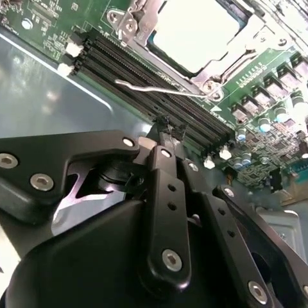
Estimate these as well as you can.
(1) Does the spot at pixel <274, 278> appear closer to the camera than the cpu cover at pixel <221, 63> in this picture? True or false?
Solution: true
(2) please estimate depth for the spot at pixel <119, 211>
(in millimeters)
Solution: About 79 millimeters.
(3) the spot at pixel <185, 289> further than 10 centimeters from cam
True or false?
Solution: false
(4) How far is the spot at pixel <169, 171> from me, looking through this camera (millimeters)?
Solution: 108 millimeters, roughly.
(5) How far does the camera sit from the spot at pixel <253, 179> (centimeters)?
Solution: I'd estimate 26.5 centimeters.
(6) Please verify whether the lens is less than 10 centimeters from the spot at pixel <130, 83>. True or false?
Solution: false
